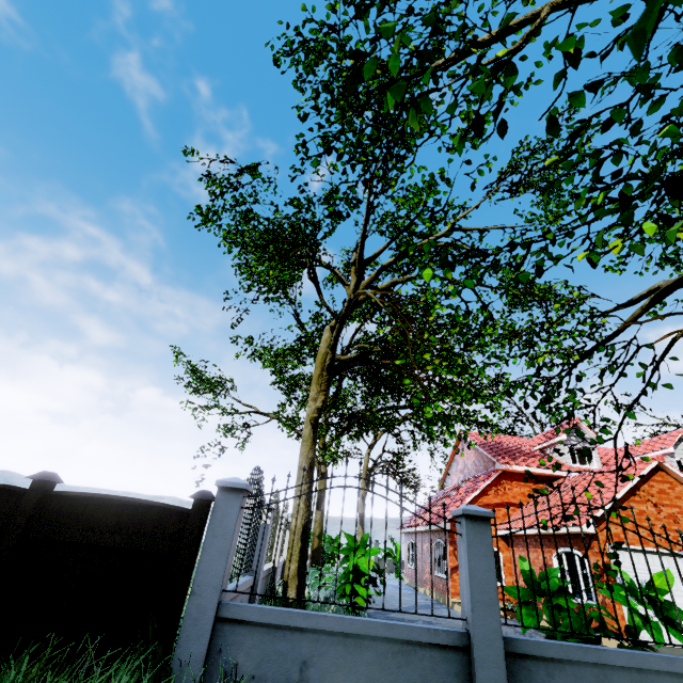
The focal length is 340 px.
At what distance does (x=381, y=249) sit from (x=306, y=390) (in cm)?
1770

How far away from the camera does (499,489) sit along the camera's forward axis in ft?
58.2

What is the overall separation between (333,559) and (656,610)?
1842cm

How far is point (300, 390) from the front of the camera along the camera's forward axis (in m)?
22.9

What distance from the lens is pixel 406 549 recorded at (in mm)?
24312

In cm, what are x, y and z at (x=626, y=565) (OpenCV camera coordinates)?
(937, 734, 1121)

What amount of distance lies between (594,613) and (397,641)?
9.20ft

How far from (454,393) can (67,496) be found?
8.78m

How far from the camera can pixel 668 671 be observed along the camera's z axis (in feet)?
13.0

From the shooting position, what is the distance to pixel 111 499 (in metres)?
4.53

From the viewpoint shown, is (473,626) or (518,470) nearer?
(473,626)

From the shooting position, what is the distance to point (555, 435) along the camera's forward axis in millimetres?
19750

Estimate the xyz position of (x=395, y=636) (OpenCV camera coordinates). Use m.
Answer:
(0.63, 3.43, 3.97)

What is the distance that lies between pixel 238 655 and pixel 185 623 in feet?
2.30

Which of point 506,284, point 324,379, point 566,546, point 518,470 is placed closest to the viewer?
point 506,284

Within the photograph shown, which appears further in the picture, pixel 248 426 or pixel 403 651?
pixel 248 426

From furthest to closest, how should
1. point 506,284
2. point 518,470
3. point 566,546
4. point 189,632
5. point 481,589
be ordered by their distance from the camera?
point 518,470
point 566,546
point 481,589
point 189,632
point 506,284

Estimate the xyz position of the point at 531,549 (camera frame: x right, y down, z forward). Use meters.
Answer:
(8.18, 8.91, 14.66)

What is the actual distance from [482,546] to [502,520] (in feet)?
50.6

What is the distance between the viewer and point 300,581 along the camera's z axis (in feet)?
28.9

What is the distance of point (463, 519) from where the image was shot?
4.57 metres
